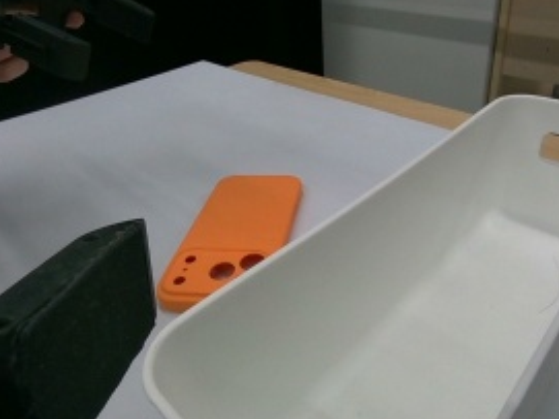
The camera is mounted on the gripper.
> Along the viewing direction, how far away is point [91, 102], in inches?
About 25.6 in
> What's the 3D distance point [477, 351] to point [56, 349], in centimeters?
About 21.9 cm
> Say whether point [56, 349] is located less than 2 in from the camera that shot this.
No
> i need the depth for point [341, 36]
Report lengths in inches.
About 68.3 in
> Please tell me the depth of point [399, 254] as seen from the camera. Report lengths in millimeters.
About 240 mm
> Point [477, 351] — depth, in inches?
About 9.0 in
